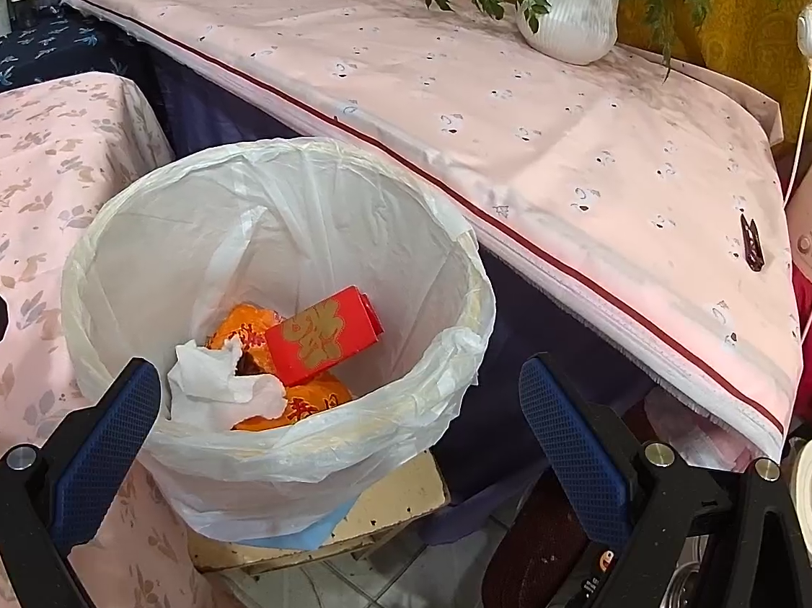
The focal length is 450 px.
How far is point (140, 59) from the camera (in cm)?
80.8
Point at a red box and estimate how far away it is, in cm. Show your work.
Pixel: (324, 335)
Edges: (271, 363), (374, 311)
Apparent size = √((374 - 271)² + (363 - 311)²) = 115 px
True size ≈ 9.7 cm
Distance from the camera = focal length · true size / apparent size = 450 · 9.7 / 115 = 38.0 cm
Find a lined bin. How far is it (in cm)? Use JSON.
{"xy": [267, 216], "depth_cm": 37.5}
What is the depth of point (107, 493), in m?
0.069
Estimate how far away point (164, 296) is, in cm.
34.5
